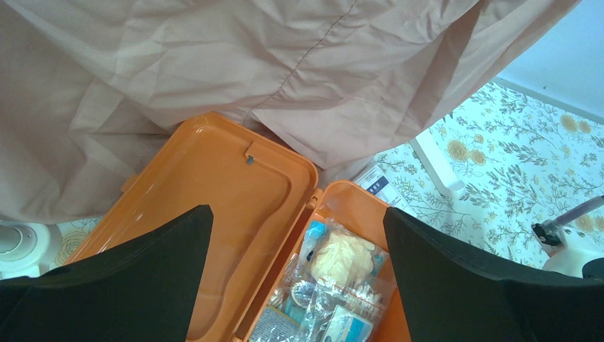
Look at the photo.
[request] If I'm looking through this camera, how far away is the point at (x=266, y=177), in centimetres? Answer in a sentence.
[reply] I'd estimate 32.5 cm.
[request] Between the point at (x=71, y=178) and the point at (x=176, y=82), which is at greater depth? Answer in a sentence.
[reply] The point at (x=71, y=178) is further.
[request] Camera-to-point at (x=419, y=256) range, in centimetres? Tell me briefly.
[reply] About 10.6 cm from the camera.
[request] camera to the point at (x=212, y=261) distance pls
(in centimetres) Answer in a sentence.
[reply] It's about 28.4 cm away.
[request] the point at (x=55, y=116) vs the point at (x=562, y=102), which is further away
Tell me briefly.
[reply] Looks like the point at (x=562, y=102).
